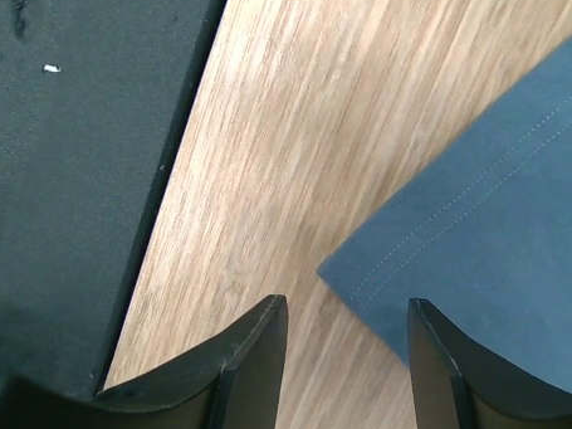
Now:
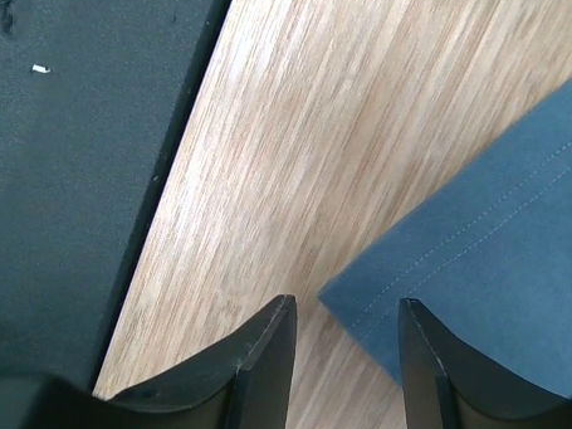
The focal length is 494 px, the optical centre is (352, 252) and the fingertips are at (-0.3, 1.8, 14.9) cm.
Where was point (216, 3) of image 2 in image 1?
[213, 2]
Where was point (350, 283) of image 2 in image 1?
[347, 258]
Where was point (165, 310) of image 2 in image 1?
[174, 292]
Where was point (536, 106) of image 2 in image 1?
[511, 87]
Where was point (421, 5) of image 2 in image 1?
out of view
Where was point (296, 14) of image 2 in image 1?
[287, 10]
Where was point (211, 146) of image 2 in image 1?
[213, 136]
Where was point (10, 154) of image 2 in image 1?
[25, 149]
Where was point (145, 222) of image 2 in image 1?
[153, 208]
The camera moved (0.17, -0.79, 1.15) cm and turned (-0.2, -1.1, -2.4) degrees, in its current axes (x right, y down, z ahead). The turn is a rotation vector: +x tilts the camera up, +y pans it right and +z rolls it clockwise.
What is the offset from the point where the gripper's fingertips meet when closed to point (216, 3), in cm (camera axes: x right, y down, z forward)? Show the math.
Same point in image 1: (213, 2)
Lens distortion: small
Without the rotation = (213, 2) rotated by (0.2, 1.1, 2.4) degrees = (234, -4)
Disparity in x = 234 - 216 = 18 px
Pixels from centre = 234 - 352 = -118 px
Depth = (focal length * move right - pixels from centre * move ahead) / disparity = (494 * 0.17 - (-118) * 1.15) / 18 = (83.98 - (-135.7)) / 18 = 219.68 / 18 = 12.2 cm
Right of the camera = (x - centre x) * depth / focal length = (216 - 352) * 12.2 / 494 = -3.4 cm
Down from the camera = (y - centre y) * depth / focal length = (3 - 252) * 12.2 / 494 = -6.1 cm
Offset = (right, down, depth) - fingertips = (-3.4, -6.1, 12.2) - (-0.3, 1.8, 14.9) = (-3.1, -7.9, -2.7) cm
Between the fingers? no
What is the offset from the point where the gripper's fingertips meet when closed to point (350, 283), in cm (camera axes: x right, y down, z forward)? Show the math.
Same point in image 1: (347, 258)
Lens distortion: small
Without the rotation = (347, 258) rotated by (0.2, 1.1, 2.4) degrees = (356, 256)
Disparity in y = 256 - 283 = -27 px
Pixels from centre = 256 - 252 = 4 px
Depth = (focal length * move down - pixels from centre * move ahead) / disparity = (494 * (-0.79) - 4 * 1.15) / (-27) = (-390.26 - 4.6) / (-27) = -394.86 / (-27) = 14.6 cm
Right of the camera = (x - centre x) * depth / focal length = (350 - 352) * 14.6 / 494 = -0.1 cm
Down from the camera = (y - centre y) * depth / focal length = (283 - 252) * 14.6 / 494 = 0.9 cm
Offset = (right, down, depth) - fingertips = (-0.1, 0.9, 14.6) - (-0.3, 1.8, 14.9) = (0.2, -0.9, -0.3) cm
Between the fingers? yes
